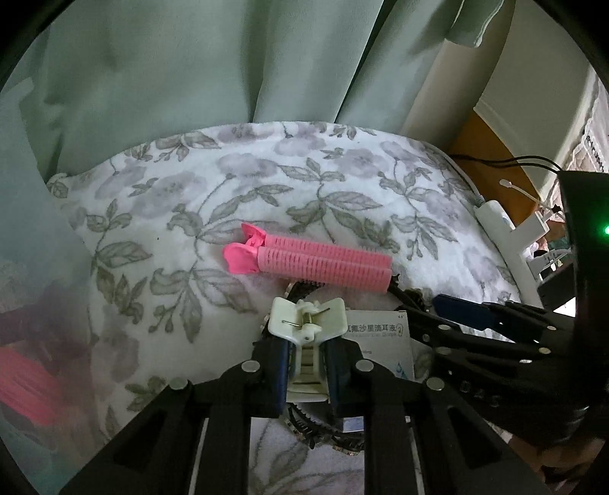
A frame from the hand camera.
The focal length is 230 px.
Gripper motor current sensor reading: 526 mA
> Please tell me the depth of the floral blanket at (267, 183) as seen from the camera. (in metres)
0.211 metres
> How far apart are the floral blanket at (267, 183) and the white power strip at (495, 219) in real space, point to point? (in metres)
0.278 metres
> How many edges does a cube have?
A cube has twelve edges.
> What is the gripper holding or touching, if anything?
A cream-white clip
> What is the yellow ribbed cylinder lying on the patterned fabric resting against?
The ribbed cylinder lying on the patterned fabric is pink, not yellow.
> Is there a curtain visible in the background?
Yes, there is.
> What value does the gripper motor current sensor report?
526 mA
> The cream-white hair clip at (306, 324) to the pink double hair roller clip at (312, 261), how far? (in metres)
0.045 metres
